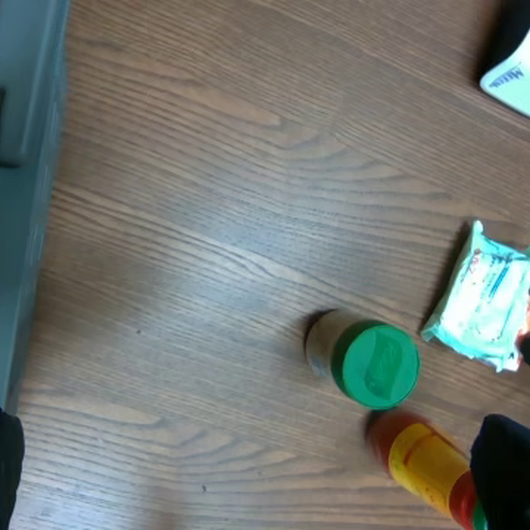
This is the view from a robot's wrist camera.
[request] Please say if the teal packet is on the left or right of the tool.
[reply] Right
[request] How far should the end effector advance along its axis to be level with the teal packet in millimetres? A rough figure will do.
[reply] 306 millimetres
